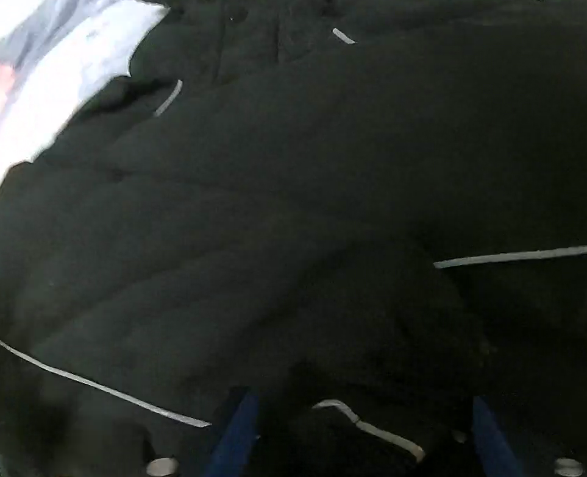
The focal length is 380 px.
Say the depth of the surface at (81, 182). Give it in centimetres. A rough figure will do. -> About 25 cm.
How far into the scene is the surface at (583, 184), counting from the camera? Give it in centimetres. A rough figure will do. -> About 11 cm.
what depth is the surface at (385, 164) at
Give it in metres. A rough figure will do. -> About 0.15 m.
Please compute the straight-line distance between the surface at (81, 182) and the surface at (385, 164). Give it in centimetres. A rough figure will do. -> About 23 cm.
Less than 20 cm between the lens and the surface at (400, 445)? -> Yep.
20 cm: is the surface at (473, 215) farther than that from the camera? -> Nope.
